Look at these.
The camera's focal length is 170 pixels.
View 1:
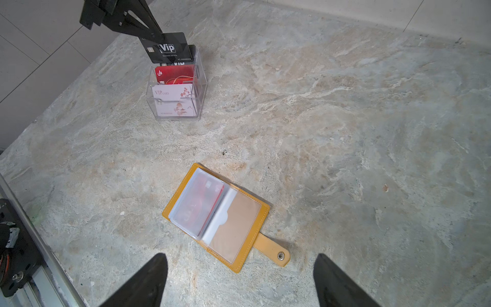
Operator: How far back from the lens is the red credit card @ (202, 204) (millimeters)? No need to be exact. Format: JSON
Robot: {"result_mm": 289}
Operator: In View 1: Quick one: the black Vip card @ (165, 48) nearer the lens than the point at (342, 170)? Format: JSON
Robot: {"result": false}
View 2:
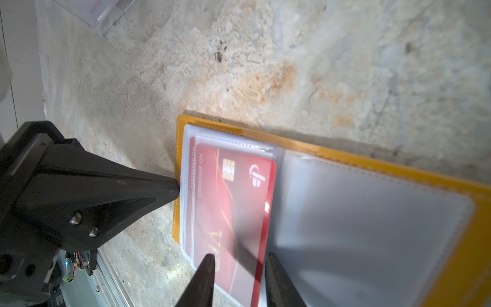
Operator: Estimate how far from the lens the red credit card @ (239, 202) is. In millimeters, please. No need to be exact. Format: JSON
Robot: {"result_mm": 95}
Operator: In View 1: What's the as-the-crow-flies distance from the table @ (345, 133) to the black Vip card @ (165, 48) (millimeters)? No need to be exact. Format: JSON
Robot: {"result_mm": 366}
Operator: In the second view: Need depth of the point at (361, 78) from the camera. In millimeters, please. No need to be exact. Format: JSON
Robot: {"result_mm": 69}
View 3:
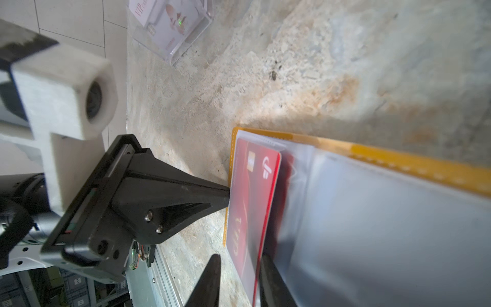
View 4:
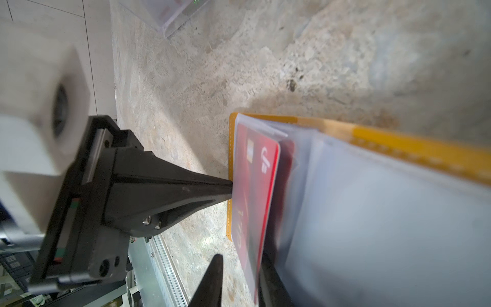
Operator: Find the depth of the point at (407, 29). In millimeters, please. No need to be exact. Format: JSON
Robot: {"result_mm": 61}
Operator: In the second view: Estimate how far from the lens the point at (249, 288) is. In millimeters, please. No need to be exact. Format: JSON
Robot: {"result_mm": 98}
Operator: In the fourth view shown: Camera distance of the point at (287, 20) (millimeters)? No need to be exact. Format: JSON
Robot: {"result_mm": 92}
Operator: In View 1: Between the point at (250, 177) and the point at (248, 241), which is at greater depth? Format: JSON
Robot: {"result": "point at (250, 177)"}
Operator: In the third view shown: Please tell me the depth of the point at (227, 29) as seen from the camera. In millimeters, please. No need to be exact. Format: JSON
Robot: {"result_mm": 143}
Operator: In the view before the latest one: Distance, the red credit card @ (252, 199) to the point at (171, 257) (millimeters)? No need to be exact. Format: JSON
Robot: {"result_mm": 260}
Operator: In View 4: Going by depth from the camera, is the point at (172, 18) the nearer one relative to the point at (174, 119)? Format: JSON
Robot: {"result": true}
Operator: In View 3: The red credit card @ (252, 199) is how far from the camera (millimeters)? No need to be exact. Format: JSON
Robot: {"result_mm": 101}
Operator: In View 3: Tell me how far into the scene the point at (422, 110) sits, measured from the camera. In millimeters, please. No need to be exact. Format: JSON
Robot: {"result_mm": 64}
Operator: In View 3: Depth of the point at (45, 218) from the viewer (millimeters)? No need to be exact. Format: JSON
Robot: {"result_mm": 119}
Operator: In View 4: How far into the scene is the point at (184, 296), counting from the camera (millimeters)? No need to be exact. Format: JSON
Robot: {"result_mm": 282}
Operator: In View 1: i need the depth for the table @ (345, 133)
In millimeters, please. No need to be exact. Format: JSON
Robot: {"result_mm": 299}
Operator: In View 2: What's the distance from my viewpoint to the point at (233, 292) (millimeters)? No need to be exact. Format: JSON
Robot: {"result_mm": 107}
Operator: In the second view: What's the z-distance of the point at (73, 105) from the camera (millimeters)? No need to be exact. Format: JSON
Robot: {"result_mm": 287}
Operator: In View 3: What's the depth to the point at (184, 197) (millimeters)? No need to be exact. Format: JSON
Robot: {"result_mm": 126}
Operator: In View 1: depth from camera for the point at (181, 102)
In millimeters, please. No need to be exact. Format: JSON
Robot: {"result_mm": 353}
